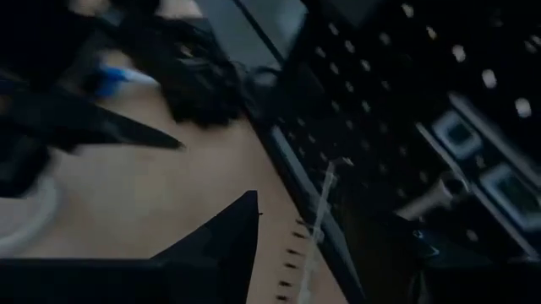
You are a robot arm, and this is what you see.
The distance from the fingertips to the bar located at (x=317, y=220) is 305mm.
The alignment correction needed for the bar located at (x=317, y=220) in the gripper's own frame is 54mm to the right and 176mm down.
